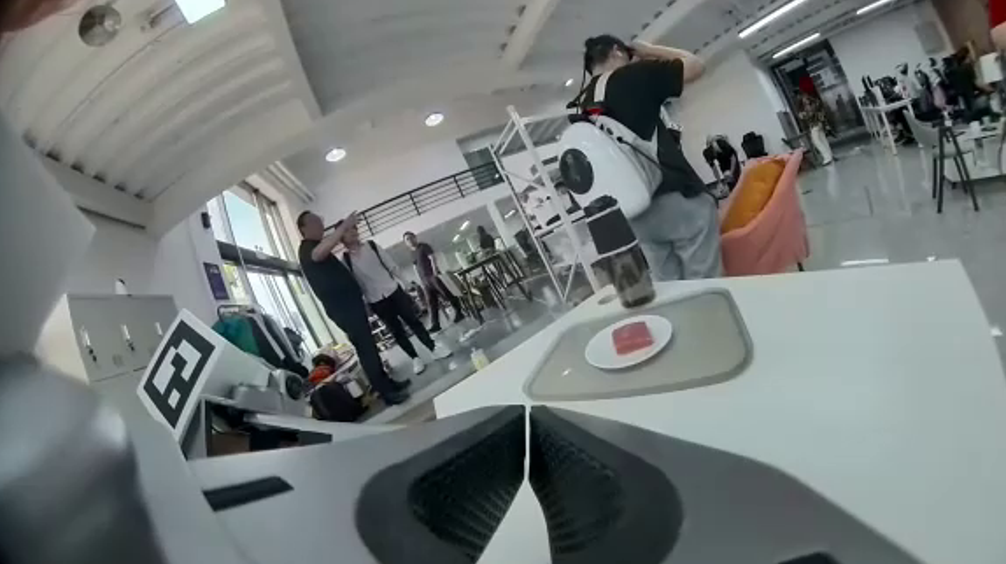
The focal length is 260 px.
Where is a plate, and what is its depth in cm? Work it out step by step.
Pixel: (605, 349)
Edges: (588, 359), (671, 326)
Size in the image = sqrt((671 - 588)**2 + (359 - 326)**2) = 89 px
Real size ~ 15.5 cm
Depth = focal length * real size / size in the image = 260 * 15.5 / 89 = 45.3 cm
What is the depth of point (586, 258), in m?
2.055
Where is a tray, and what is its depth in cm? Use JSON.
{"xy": [717, 342], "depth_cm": 32.4}
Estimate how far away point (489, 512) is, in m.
0.078
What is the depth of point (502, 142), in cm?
225.5
